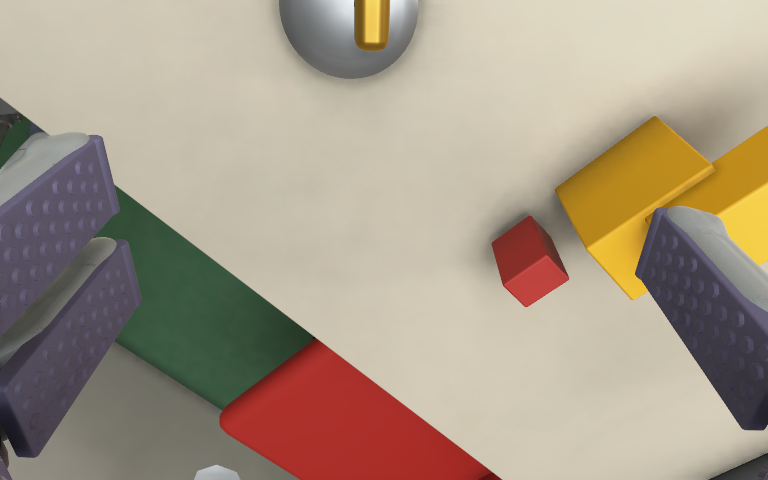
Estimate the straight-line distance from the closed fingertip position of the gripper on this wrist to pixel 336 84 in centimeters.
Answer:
30.2

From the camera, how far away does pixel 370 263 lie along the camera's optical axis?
19.46 inches

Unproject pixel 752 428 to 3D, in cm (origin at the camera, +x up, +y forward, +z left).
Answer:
(-3.2, 9.6, -6.2)

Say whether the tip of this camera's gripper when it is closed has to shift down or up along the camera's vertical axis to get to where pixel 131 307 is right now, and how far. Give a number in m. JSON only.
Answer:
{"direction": "down", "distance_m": 0.018}

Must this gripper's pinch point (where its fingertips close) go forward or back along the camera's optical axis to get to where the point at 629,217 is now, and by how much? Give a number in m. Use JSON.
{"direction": "forward", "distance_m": 0.234}

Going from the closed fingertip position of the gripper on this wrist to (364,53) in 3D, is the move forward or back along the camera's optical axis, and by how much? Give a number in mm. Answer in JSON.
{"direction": "forward", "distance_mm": 244}

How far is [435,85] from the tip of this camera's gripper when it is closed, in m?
0.302

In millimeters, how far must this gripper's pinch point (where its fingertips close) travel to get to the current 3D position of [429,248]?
355

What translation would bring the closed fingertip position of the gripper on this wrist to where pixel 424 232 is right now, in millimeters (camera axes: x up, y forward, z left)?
(4, 344, -34)

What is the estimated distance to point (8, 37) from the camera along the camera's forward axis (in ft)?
1.305

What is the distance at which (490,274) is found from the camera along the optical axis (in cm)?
49.9

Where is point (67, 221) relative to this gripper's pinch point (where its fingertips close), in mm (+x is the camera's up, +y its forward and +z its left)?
(2, -24, 61)

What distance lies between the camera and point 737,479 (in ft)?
2.029

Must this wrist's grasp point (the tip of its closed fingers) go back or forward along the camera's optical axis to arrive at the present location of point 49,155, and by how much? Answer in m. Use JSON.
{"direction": "back", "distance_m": 0.024}

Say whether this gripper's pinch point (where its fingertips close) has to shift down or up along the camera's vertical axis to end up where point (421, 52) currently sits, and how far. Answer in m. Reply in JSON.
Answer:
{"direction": "up", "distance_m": 0.130}

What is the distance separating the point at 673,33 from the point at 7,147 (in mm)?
1340

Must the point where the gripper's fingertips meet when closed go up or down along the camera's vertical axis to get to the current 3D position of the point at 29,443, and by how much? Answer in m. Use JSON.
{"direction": "down", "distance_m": 0.038}

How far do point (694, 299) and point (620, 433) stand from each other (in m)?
0.563

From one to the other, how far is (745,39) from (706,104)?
1.88 inches

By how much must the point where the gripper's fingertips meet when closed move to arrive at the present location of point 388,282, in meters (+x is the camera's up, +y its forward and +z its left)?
(-0.040, 0.372, -0.004)
